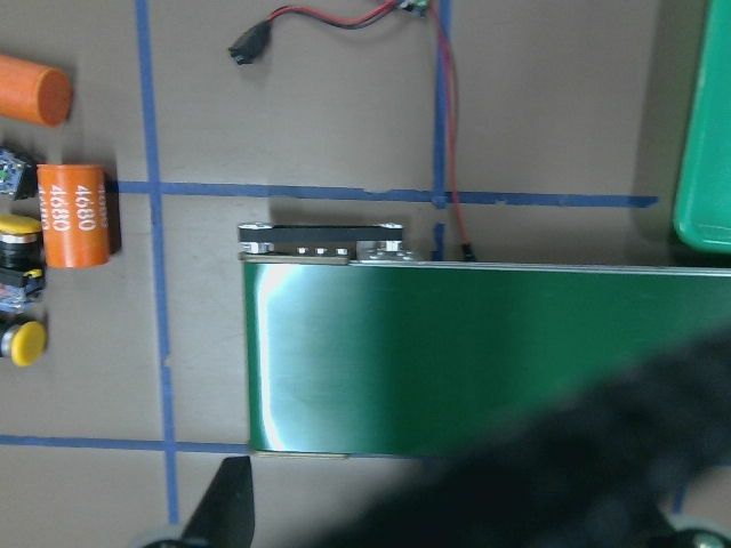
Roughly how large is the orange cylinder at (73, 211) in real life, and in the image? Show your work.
Actual size ≈ 7.9 cm
Endpoints: (70, 164), (77, 267)
Size in the image = √((77 − 70)² + (267 − 164)²) = 103 px
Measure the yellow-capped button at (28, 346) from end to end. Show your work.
Actual size ≈ 3.6 cm
Endpoints: (28, 322), (28, 364)
Size in the image = 364 − 322 = 42 px
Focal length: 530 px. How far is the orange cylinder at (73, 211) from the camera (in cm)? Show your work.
Distance from the camera = focal length × actual size ÷ size in the image = 530 × 7.9 ÷ 103 = 40.7 cm
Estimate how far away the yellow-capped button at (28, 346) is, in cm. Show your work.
Distance from the camera = focal length × actual size ÷ size in the image = 530 × 3.6 ÷ 42 = 45.4 cm
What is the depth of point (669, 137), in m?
0.43
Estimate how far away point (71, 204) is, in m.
0.41
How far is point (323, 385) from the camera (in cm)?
40.2
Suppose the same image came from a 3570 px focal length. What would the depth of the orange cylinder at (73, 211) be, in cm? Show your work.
Distance from the camera = focal length × actual size ÷ size in the image = 3570 × 7.9 ÷ 103 = 273.8 cm
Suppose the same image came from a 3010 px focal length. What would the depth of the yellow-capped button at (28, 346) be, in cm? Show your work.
Distance from the camera = focal length × actual size ÷ size in the image = 3010 × 3.6 ÷ 42 = 258.0 cm
